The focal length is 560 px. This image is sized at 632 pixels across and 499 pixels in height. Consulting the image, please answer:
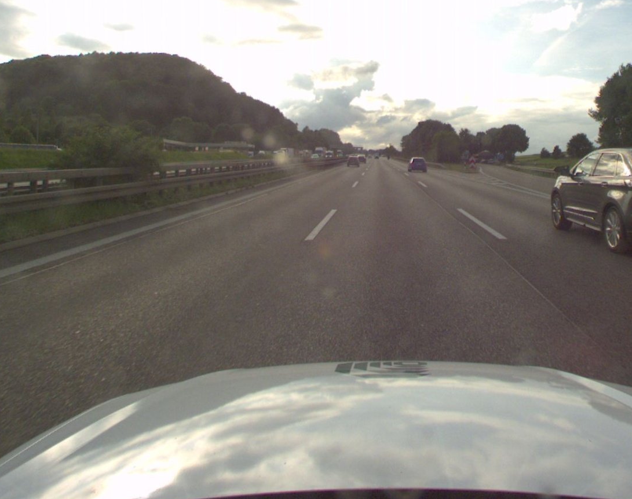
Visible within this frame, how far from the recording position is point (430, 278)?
6.98 metres

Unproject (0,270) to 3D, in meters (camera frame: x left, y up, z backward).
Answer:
(4.29, -0.21, -8.41)

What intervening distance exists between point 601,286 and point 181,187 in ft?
57.0

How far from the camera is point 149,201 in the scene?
1647 centimetres

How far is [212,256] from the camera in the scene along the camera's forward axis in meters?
9.01

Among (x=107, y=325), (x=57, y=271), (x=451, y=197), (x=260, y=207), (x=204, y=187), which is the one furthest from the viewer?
(x=204, y=187)

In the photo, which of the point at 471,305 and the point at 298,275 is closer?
the point at 471,305

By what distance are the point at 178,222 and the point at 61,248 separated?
3635mm

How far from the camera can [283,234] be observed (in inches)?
441

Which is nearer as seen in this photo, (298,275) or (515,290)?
(515,290)

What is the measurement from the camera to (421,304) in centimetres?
592

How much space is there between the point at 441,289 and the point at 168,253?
476 cm

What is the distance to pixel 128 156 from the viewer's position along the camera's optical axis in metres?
15.6

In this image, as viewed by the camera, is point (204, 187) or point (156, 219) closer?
point (156, 219)

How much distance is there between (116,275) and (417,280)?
13.0 feet

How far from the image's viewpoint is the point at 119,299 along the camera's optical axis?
661 cm

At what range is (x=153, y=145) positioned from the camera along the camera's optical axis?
1645 cm

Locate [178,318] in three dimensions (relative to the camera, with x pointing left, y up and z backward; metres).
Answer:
(1.28, -0.61, -5.77)

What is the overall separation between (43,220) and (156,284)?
18.7 feet

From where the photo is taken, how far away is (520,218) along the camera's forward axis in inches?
516

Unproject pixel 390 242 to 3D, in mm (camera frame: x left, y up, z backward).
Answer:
(-1351, 148, -10034)

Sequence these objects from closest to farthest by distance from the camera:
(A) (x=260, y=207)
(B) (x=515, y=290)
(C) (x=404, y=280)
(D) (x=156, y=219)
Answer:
(B) (x=515, y=290) < (C) (x=404, y=280) < (D) (x=156, y=219) < (A) (x=260, y=207)

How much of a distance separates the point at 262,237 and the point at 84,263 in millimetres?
3307
